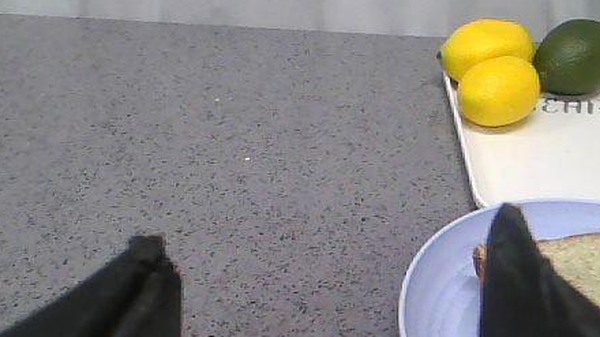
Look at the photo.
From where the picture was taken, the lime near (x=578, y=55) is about 57 centimetres away.
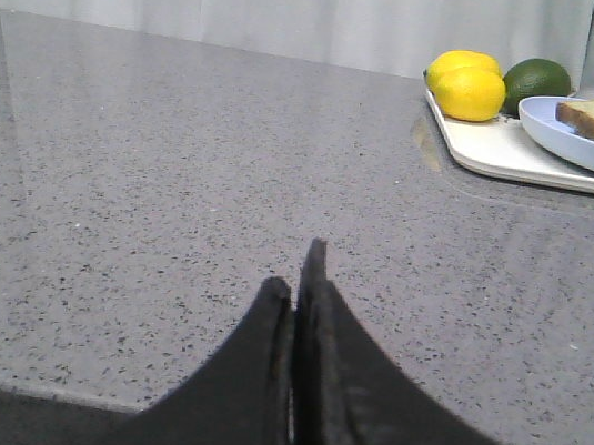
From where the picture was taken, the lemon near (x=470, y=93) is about 54 centimetres away.
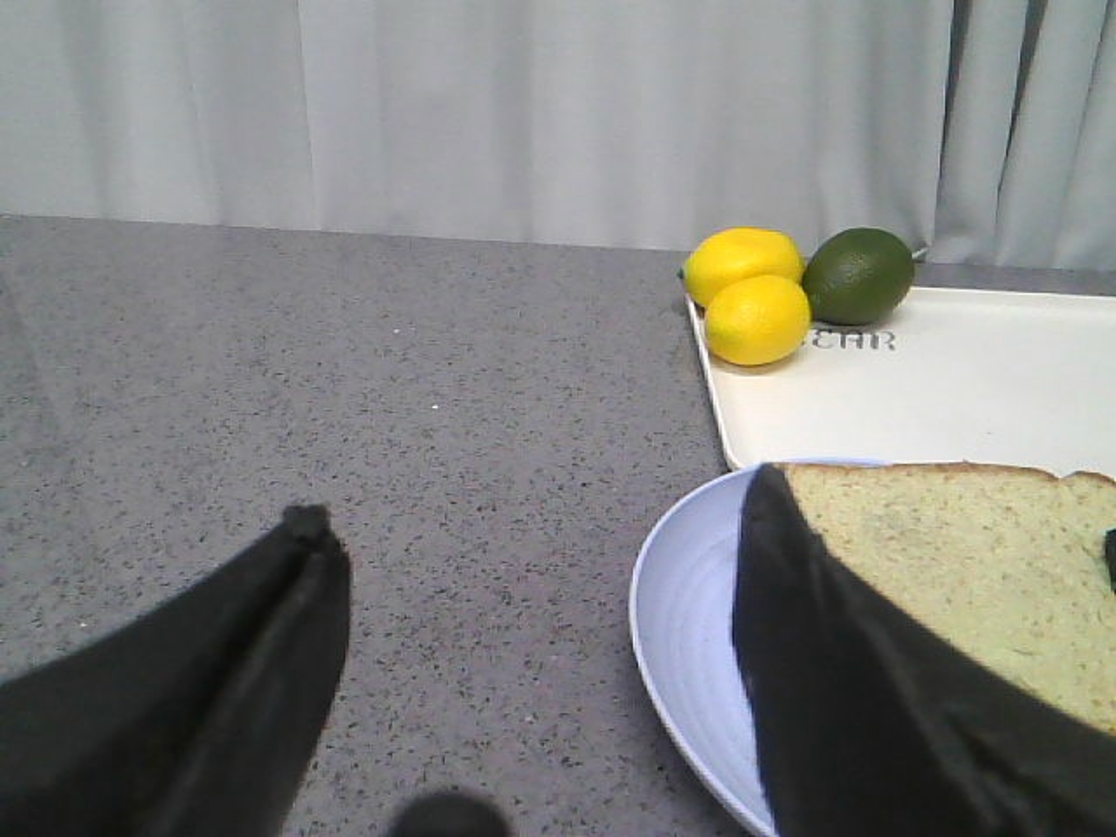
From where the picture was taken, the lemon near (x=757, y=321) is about 53 centimetres away.
